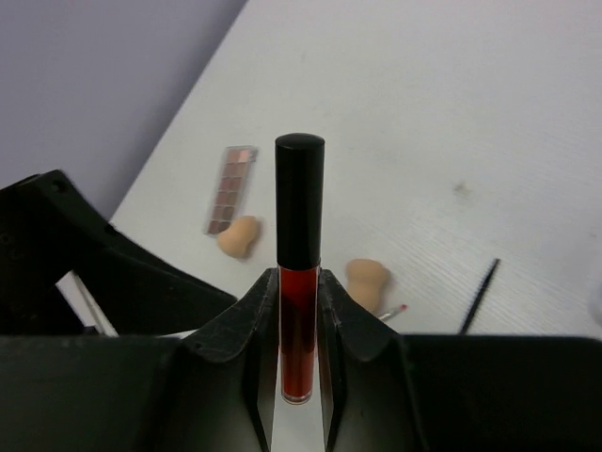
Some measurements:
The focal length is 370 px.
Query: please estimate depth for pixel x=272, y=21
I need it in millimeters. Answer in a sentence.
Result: From where the picture was taken, pixel x=272, y=21 is about 565 millimeters away.
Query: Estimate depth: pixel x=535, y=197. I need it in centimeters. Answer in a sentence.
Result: From the viewpoint of this photo, pixel x=535, y=197 is 31.4 centimeters away.
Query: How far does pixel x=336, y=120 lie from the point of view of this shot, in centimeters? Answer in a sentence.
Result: Pixel x=336, y=120 lies at roughly 44.8 centimeters from the camera.
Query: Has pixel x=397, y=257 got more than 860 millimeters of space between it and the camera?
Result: No.
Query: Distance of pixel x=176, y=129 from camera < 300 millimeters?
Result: No.
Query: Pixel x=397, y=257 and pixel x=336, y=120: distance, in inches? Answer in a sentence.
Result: The straight-line distance between pixel x=397, y=257 and pixel x=336, y=120 is 7.3 inches.
